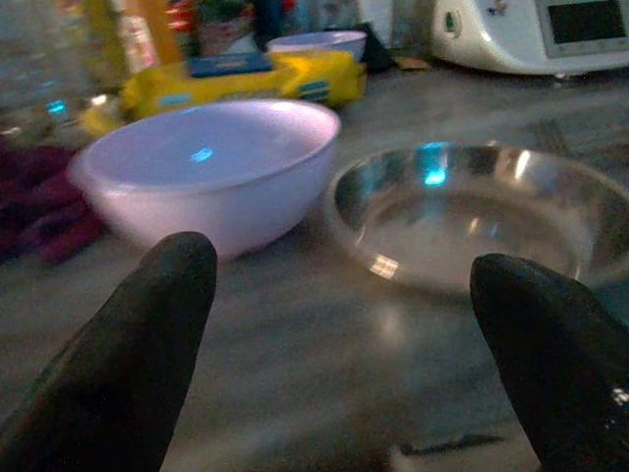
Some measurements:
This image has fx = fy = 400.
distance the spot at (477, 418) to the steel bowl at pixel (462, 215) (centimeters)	12.0
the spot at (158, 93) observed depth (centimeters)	36.5
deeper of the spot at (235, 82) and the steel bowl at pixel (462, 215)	spot at (235, 82)
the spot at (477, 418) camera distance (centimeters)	13.0
